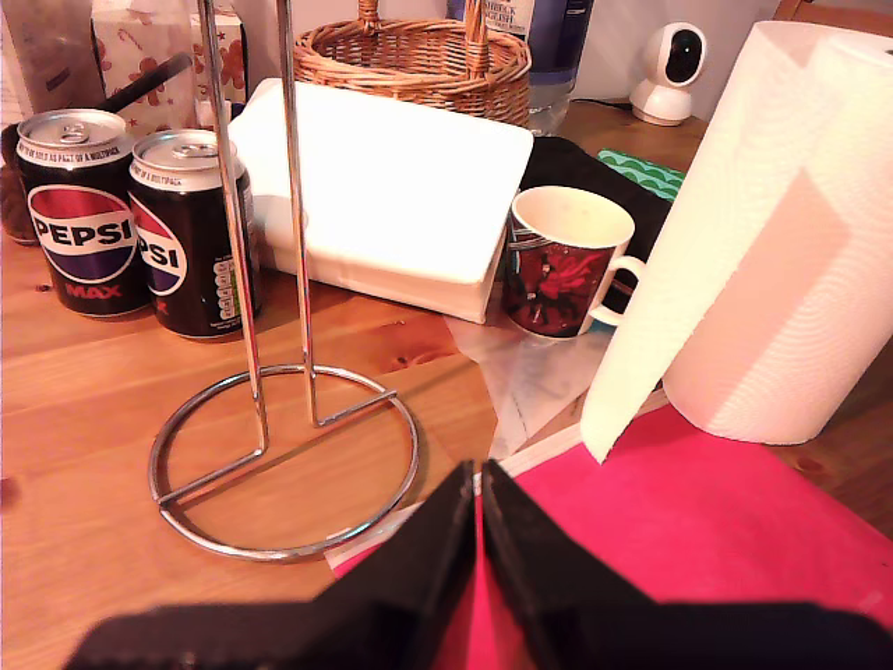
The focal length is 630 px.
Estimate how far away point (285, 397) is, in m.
0.370
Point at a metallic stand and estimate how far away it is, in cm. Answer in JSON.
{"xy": [256, 363], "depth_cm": 28.8}
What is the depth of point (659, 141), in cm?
79.1
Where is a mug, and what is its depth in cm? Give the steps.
Position in the image: (556, 219)
Endpoints: (568, 337), (581, 189)
Span in the image = √((581 - 568)² + (337 - 189)²) = 149 px
Real span ≈ 10.7 cm
Depth = focal length · real span / span in the image = 630 · 10.7 / 149 = 45.2 cm
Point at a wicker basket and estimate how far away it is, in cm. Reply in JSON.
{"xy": [476, 76], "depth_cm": 50.2}
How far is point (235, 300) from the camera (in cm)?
38.7
